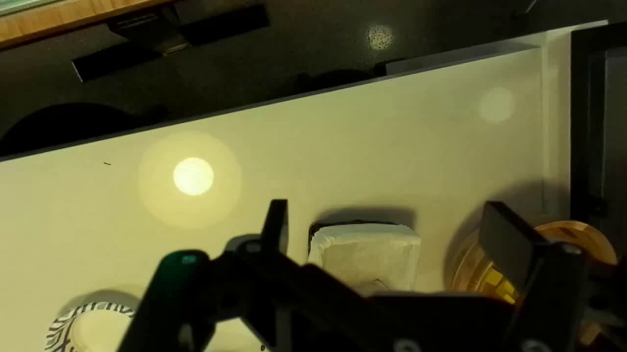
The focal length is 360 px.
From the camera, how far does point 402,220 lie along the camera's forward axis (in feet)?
2.206

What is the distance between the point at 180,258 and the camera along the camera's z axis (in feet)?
0.344

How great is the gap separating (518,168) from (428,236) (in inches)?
8.68

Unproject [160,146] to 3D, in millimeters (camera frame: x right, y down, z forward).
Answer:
(-237, -47, 550)

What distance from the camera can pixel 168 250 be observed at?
58.9 centimetres

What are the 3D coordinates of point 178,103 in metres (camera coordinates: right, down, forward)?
(-0.471, -0.254, 1.231)

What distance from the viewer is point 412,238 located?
1.914ft

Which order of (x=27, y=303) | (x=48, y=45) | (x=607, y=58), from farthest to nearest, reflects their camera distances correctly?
(x=48, y=45)
(x=607, y=58)
(x=27, y=303)

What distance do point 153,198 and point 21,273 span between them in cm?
22.3

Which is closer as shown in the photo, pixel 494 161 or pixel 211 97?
pixel 494 161

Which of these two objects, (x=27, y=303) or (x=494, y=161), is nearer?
(x=27, y=303)

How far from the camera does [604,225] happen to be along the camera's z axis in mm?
700

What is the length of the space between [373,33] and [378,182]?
85.7 centimetres

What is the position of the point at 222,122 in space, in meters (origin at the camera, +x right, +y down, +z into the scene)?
(-0.145, -0.085, 0.562)

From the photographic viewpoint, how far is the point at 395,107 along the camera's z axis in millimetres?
617

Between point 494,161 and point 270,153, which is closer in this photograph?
point 270,153

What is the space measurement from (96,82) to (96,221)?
81.7 centimetres

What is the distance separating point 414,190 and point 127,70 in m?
1.023

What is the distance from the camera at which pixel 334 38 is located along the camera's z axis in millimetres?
1285

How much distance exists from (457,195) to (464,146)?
9.4 centimetres

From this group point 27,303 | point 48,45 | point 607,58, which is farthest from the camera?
point 48,45

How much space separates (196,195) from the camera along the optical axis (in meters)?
0.578

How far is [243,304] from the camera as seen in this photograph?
0.116 meters
